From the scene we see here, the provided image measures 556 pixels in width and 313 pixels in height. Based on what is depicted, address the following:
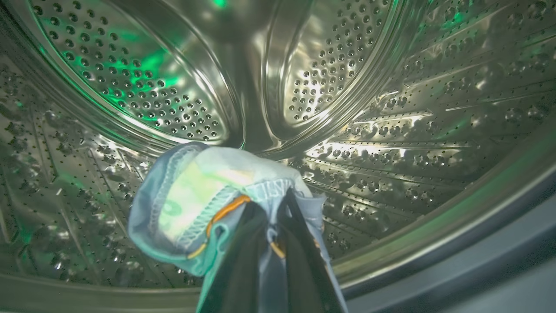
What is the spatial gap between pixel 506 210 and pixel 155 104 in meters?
0.404

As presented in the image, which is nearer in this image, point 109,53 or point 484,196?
point 484,196

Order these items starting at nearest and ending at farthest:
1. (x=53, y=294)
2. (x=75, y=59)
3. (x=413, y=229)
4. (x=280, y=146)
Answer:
(x=53, y=294), (x=413, y=229), (x=75, y=59), (x=280, y=146)

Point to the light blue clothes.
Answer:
(191, 204)

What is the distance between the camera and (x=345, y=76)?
352 millimetres

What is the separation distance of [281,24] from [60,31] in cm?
27.7

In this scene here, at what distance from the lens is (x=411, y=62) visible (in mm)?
297

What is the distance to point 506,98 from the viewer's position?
19.5cm

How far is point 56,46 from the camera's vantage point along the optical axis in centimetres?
26.0

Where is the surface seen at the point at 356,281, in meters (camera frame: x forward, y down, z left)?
(0.142, 0.089, -0.053)

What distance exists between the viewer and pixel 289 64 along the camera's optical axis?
316 millimetres

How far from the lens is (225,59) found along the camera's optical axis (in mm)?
290

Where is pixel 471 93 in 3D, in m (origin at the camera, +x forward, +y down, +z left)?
(0.226, -0.060, -0.211)

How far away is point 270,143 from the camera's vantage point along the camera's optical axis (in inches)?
15.94

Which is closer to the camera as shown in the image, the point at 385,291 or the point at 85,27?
the point at 385,291

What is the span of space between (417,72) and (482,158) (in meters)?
0.141

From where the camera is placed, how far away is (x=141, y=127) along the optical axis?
0.347 meters

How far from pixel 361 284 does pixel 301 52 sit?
0.288 m
